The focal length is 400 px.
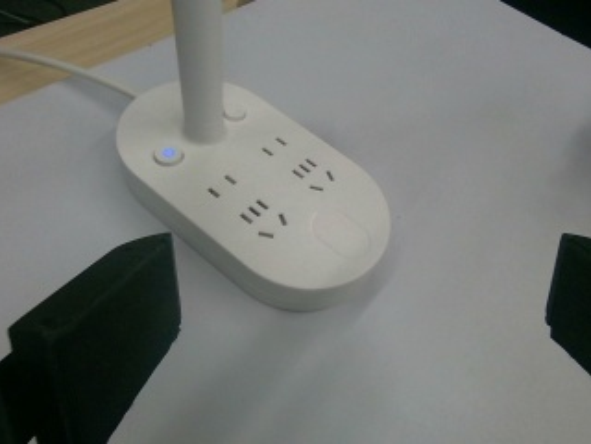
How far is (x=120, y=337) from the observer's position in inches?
2.83

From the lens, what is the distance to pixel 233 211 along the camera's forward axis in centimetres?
21.7

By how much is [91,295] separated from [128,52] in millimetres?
340

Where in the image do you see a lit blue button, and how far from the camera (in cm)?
(167, 156), 22.8 cm

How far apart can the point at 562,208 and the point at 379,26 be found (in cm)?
24.5

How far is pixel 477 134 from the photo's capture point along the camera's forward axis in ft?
1.08

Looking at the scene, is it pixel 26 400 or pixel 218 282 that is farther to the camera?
pixel 218 282

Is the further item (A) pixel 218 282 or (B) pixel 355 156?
(B) pixel 355 156

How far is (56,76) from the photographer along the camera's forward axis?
32.0 cm

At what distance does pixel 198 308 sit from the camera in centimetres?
21.8

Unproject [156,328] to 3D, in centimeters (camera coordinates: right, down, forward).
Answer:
(-2.8, 2.1, 8.2)

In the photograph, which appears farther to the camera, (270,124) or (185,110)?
(270,124)

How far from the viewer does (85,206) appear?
0.792 feet

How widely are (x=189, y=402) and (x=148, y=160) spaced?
12.8cm

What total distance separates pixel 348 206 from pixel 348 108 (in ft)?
0.41

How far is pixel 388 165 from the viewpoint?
11.64 inches

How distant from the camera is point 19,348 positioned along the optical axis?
0.195 ft

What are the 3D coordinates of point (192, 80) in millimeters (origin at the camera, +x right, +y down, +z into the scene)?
(-51, -71, 205)
